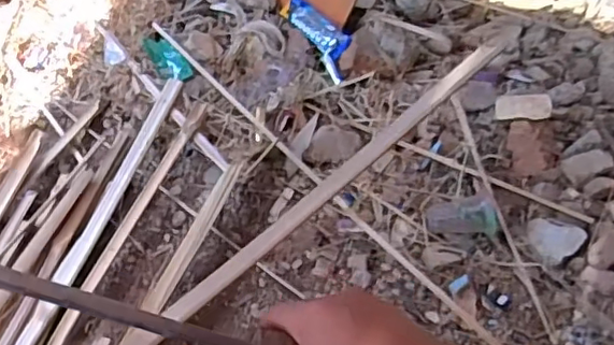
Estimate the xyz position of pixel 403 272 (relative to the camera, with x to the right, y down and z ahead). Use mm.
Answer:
(136, 144, 927)

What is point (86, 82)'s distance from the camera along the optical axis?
110.7cm

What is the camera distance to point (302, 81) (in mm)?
1090

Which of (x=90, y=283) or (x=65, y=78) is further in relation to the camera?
(x=65, y=78)

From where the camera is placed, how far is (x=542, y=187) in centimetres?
100.7

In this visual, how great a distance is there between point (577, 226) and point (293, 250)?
16.16 inches

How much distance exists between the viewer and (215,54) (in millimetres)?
1117

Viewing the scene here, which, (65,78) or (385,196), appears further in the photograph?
(65,78)

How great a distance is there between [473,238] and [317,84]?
1.159ft

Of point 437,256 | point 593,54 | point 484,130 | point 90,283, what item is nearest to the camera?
point 90,283

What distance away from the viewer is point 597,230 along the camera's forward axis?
96.4 centimetres

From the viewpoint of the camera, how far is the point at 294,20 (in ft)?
3.800

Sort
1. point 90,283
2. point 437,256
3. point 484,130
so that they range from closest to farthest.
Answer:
1. point 90,283
2. point 437,256
3. point 484,130

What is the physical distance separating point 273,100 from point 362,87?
147 mm

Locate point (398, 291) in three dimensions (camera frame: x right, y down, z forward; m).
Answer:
(0.127, 0.169, 0.911)

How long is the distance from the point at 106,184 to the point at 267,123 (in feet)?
0.922

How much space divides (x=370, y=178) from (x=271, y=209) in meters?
0.162

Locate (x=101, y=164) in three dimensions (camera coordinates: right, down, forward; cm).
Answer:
(-33.4, -1.3, 99.1)

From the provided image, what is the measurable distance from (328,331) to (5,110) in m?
0.938

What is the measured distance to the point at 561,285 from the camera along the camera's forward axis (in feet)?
3.073

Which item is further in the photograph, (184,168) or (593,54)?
(593,54)

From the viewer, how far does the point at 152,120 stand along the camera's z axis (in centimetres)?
101.3

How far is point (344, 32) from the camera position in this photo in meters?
1.099
